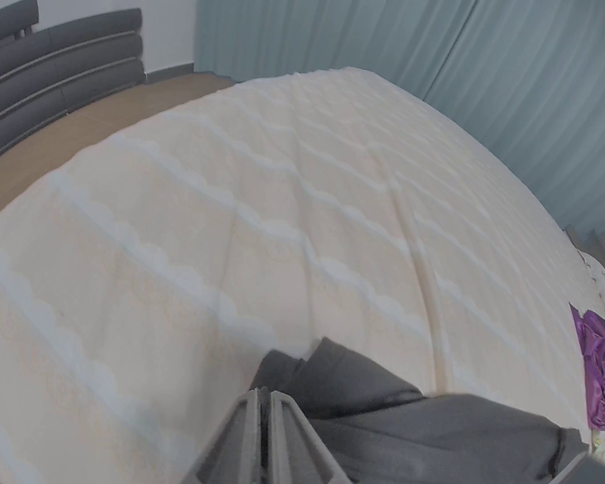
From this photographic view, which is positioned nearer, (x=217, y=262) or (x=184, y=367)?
(x=184, y=367)

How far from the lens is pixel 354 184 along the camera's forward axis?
0.268 metres

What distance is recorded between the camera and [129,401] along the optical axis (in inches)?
3.06

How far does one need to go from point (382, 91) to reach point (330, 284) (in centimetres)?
82.8

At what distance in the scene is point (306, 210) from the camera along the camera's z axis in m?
0.210

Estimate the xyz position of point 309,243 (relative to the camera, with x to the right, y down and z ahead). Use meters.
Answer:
(0.006, 0.001, 0.186)

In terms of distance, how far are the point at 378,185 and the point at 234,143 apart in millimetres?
174

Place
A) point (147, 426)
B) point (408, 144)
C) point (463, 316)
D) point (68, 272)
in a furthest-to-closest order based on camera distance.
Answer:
point (408, 144) → point (463, 316) → point (68, 272) → point (147, 426)

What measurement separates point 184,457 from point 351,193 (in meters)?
0.263

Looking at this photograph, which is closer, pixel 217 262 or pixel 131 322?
pixel 131 322

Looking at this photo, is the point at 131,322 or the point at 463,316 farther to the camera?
the point at 463,316

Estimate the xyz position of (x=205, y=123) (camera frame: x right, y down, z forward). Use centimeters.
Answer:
(-10.7, -14.1, 24.2)

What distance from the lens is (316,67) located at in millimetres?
1443

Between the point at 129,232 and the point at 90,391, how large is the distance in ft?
0.347

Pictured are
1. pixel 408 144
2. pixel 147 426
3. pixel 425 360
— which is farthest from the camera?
pixel 408 144

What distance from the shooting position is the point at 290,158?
0.252 metres

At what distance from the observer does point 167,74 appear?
144.5cm

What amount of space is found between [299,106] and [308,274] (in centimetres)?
31.8

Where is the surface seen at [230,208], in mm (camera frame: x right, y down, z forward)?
(-57, -28, 181)

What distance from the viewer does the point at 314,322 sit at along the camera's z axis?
0.475 ft

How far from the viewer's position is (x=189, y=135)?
220 millimetres

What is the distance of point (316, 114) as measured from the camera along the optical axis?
1.207ft

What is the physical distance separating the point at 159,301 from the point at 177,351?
1.30 inches
